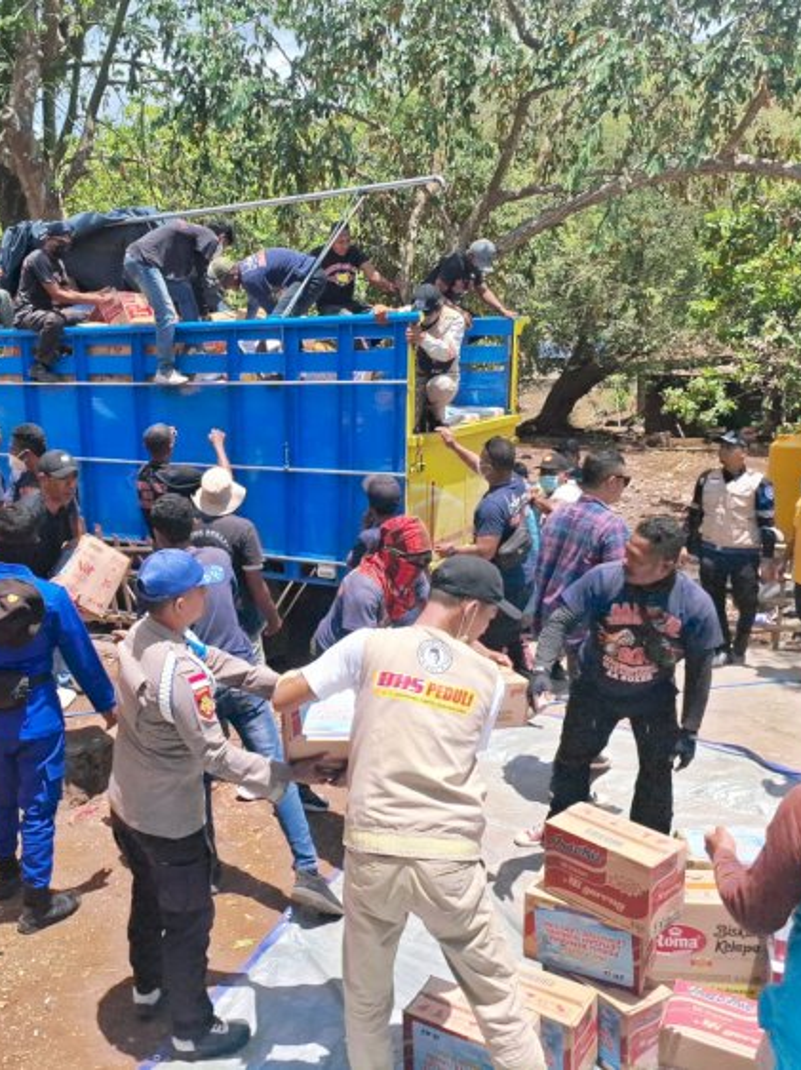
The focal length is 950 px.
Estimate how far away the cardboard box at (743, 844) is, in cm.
385.7
